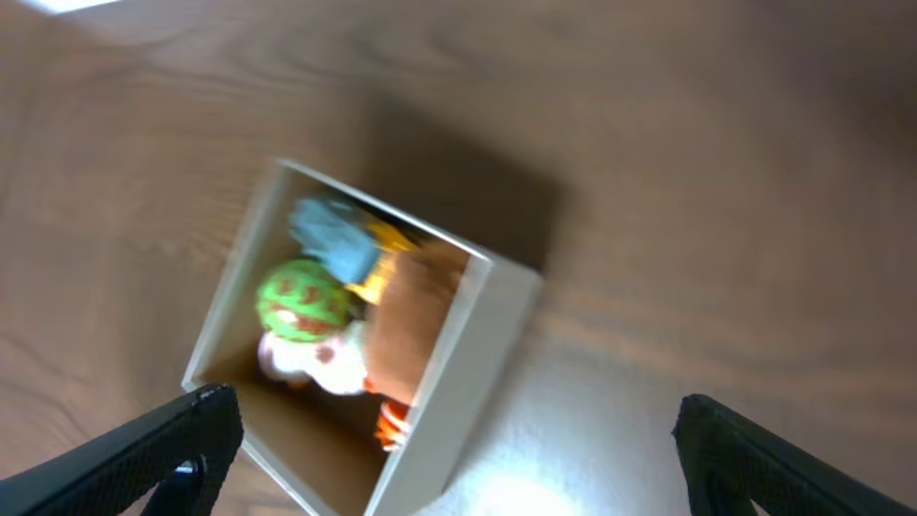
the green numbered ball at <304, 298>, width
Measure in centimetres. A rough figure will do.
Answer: 6
